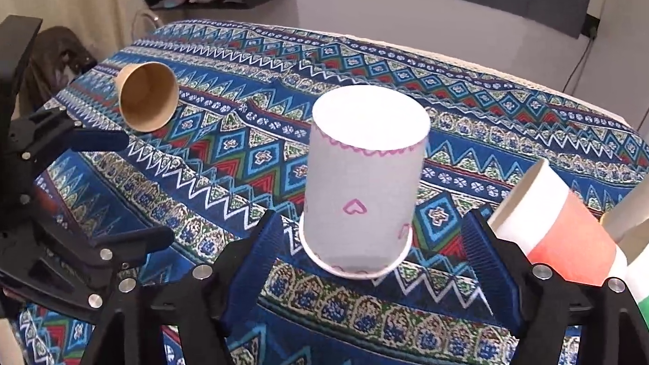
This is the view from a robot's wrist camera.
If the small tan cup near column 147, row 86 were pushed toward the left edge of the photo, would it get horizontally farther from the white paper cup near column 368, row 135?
yes

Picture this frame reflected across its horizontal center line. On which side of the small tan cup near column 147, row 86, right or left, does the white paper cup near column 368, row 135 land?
right

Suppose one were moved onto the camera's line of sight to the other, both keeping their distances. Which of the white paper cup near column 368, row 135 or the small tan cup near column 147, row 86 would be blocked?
the small tan cup

